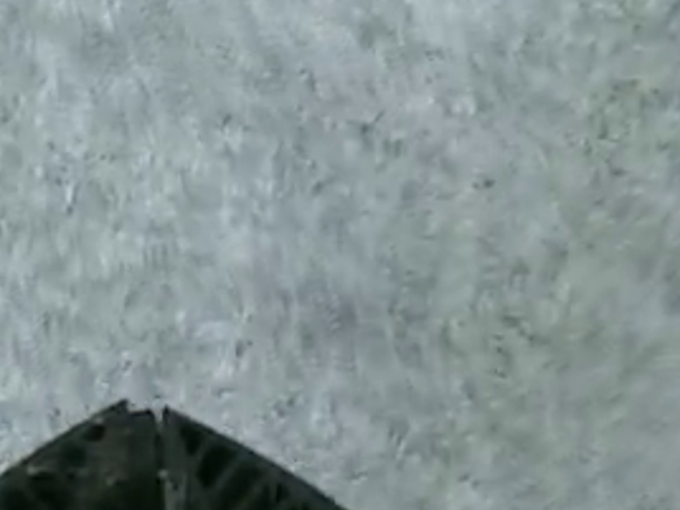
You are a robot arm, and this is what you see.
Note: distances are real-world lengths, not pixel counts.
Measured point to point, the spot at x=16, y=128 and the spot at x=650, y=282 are 5 in apart.
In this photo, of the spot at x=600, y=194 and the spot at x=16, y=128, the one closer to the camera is the spot at x=16, y=128.
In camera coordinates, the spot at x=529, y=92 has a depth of 9 in.
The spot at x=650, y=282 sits 9 in from the camera.
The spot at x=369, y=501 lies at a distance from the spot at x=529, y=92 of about 3 in.
